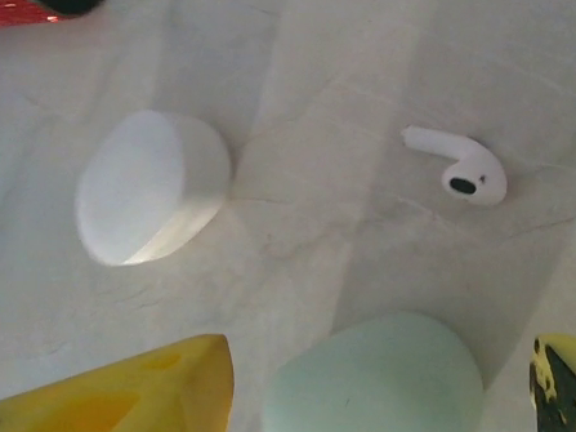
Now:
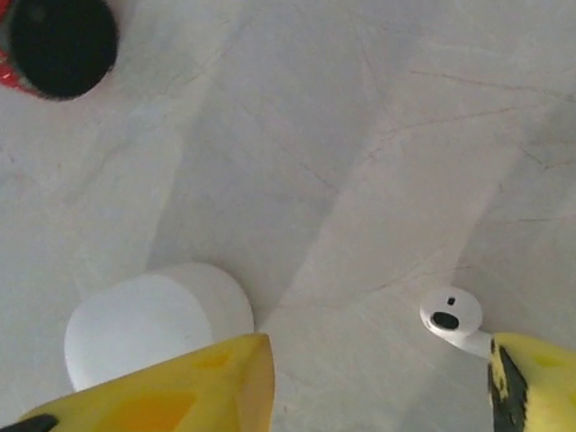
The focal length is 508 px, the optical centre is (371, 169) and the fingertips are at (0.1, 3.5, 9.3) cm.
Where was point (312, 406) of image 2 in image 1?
[290, 223]
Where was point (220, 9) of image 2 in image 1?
out of view
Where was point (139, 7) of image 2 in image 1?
out of view
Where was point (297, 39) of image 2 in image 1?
out of view
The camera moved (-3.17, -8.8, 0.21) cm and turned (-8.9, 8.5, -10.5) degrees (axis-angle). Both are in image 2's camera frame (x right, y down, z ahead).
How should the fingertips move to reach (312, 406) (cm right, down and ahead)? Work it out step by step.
In image 1: (290, 223)
Lens distortion: small
Corrected for the turn = (290, 223) rotated by (8.9, -8.5, 10.5) degrees = (209, 121)
Disparity in y = 121 − 406 = -285 px
Pixels from centre = 121 − 169 = -48 px
Depth = (focal length × move down − pixels from centre × move ahead) / disparity = (508 × (-8.8) − (-48) × 0.21) / (-285) = (-4470.4 − (-10.08)) / (-285) = -4460.32 / (-285) = 15.7 cm
Right of the camera = (x − centre x) × depth / focal length = (312 − 371) × 15.7 / 508 = -1.8 cm
Down from the camera = (y − centre y) × depth / focal length = (406 − 169) × 15.7 / 508 = 7.3 cm
Offset = (right, down, depth) − fingertips = (-1.8, 7.3, 15.7) − (0.1, 3.5, 9.3) = (-1.9, 3.8, 6.4) cm
Would closing now pinch that exact spot? no
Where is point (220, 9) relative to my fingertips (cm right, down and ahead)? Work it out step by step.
In image 1: out of view, so can't triangulate
Estimated depth ≈ 15.8 cm
Right of the camera = (x − centre x) × depth / focal length = (220 − 371) × 15.8 / 508 = -4.7 cm
Down from the camera = (y − centre y) × depth / focal length = (9 − 169) × 15.8 / 508 = -5.0 cm
Offset = (right, down, depth) − fingertips = (-4.7, -5.0, 15.8) − (0.1, 3.5, 9.3) = (-4.8, -8.5, 6.5) cm
Would closing now pinch that exact spot? no
